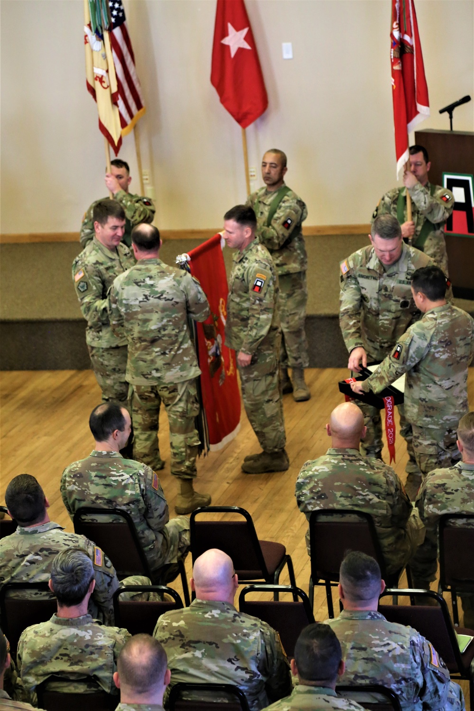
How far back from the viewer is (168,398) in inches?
418

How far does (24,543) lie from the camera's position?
22.9ft

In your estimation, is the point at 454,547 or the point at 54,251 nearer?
the point at 454,547

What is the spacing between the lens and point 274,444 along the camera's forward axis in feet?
37.9

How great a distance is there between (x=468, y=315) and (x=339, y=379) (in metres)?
5.60

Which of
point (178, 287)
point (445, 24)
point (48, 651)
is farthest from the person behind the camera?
point (445, 24)

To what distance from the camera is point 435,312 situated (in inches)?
355

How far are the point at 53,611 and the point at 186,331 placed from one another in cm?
393

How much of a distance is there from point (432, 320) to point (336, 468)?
1.61 m

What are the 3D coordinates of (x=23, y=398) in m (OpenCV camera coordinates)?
(-1.87, 0.38, 15.09)

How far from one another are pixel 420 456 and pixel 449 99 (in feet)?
28.0

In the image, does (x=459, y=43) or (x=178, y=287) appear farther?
(x=459, y=43)

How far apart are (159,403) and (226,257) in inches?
295

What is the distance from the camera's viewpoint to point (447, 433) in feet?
30.7

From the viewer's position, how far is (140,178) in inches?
781

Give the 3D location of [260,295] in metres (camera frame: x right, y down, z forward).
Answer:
(0.15, -0.37, 10.65)

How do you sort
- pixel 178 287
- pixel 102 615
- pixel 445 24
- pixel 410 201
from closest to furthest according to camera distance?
1. pixel 102 615
2. pixel 178 287
3. pixel 410 201
4. pixel 445 24

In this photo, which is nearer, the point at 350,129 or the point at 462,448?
the point at 462,448

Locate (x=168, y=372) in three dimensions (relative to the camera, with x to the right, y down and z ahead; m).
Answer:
(-0.42, 0.10, 10.43)

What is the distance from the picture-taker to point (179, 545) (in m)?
8.51

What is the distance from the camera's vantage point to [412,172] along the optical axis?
1366cm

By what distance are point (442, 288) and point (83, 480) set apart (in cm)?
230

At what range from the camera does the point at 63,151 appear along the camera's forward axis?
2026 centimetres
